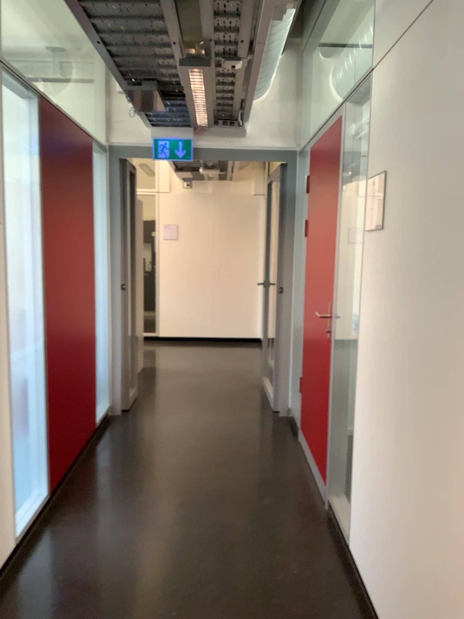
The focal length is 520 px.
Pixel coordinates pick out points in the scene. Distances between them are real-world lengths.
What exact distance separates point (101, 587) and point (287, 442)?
1.88 meters

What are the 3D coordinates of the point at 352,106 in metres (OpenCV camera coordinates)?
(0.57, -0.96, 2.48)

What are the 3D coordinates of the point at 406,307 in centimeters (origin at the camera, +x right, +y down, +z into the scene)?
(55, 0, 166)

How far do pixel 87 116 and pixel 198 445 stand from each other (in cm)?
262

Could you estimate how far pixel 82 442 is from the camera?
3.51 metres

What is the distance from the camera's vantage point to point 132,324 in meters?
4.79

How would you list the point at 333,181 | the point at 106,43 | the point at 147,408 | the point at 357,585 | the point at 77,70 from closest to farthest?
1. the point at 357,585
2. the point at 106,43
3. the point at 333,181
4. the point at 77,70
5. the point at 147,408

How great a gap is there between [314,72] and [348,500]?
3230 millimetres

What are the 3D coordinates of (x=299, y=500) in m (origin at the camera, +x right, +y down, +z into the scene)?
(0.38, 1.09, 2.94)

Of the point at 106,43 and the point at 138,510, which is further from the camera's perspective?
the point at 138,510

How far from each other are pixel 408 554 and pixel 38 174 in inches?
88.4

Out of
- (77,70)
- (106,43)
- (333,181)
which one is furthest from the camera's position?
(77,70)

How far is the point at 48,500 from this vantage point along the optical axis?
284cm

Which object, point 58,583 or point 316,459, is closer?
point 58,583

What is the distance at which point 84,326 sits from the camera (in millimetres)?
3508

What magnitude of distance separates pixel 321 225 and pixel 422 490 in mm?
2007

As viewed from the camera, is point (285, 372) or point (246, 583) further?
point (285, 372)

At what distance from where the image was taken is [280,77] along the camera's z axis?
156 inches

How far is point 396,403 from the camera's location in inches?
68.0

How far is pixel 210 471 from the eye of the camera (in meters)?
3.27

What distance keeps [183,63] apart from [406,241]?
4.93 feet

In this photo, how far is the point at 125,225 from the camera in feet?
14.6

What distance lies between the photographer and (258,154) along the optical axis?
4.13 m
